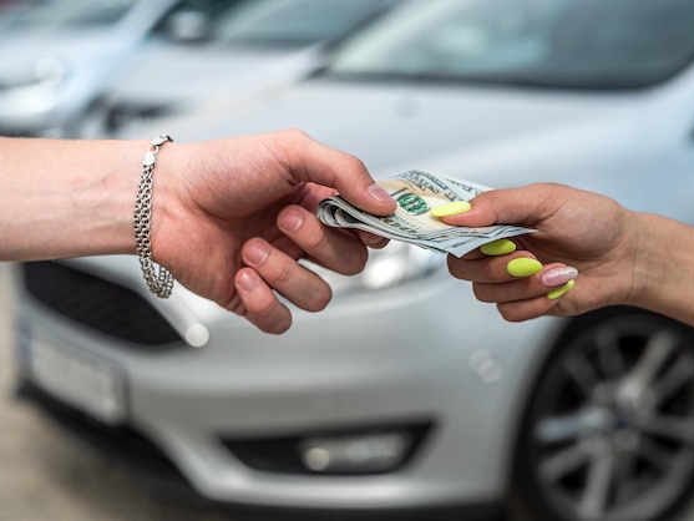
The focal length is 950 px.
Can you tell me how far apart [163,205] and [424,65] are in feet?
5.99

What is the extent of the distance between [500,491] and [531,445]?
0.45 feet

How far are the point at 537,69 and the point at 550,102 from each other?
11.6 inches

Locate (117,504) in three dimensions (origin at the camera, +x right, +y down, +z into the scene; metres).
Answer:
(-0.67, 0.71, 2.76)

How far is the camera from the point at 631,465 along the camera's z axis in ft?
8.27

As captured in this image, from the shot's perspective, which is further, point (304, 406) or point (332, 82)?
point (332, 82)

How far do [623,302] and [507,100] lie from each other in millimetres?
1334

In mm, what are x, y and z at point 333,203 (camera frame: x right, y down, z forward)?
(-20, -84, 1405)

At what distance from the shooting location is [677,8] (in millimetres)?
2894

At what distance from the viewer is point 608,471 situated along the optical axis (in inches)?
98.0

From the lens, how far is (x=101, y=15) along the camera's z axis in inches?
251

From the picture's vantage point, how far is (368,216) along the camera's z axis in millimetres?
1361

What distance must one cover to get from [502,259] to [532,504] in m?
1.26

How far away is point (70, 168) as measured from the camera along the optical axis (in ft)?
4.91

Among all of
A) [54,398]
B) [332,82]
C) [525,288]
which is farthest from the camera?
[332,82]

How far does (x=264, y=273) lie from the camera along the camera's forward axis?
1522mm

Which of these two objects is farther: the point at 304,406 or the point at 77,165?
the point at 304,406

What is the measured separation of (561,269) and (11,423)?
97.5 inches

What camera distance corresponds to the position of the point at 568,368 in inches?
91.8

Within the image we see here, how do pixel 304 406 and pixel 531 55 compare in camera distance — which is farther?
pixel 531 55

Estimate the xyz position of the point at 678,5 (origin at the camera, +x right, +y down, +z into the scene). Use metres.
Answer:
(1.01, -0.78, 2.90)

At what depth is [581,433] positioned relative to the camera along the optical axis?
2.42 meters

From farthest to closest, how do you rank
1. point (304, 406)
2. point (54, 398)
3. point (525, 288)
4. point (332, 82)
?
1. point (332, 82)
2. point (54, 398)
3. point (304, 406)
4. point (525, 288)
